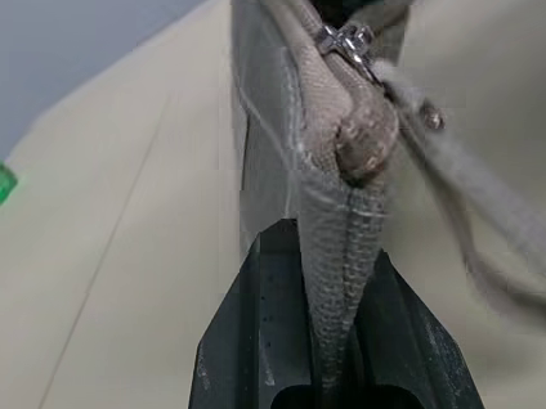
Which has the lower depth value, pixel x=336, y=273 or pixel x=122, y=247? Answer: Pixel x=336, y=273.
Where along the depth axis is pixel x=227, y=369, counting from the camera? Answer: 2.4 in.
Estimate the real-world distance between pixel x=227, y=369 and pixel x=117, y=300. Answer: 9.6 in.
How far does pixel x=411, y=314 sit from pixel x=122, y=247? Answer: 11.2 in.
